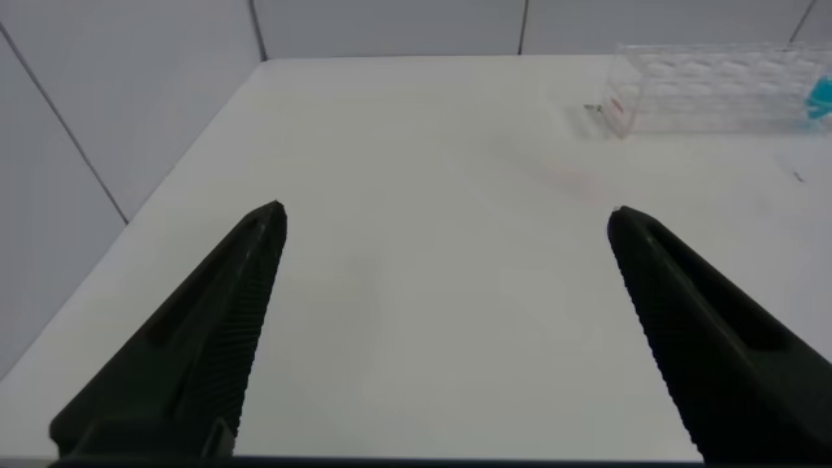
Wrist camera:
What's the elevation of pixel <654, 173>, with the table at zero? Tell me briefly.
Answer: Its height is 0 millimeters.
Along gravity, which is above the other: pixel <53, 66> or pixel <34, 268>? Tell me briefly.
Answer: It's pixel <53, 66>.
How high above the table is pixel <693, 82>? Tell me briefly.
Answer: Its height is 44 millimeters.
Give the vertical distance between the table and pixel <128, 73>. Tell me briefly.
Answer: It's 99 millimeters up.
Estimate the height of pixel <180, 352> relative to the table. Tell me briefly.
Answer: It's 176 millimeters up.
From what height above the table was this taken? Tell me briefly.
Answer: The camera is at 237 millimeters.
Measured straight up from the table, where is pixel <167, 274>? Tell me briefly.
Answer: It's 0 millimeters up.
